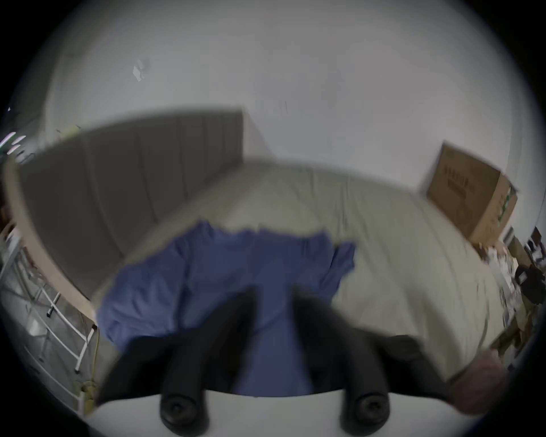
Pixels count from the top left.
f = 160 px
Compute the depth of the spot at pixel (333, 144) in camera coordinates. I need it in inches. roughly 37.3 inches
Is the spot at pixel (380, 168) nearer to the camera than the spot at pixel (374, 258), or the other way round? the spot at pixel (374, 258)
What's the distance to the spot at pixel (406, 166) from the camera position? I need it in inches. roughly 35.2 inches
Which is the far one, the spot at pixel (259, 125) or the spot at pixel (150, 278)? the spot at pixel (259, 125)
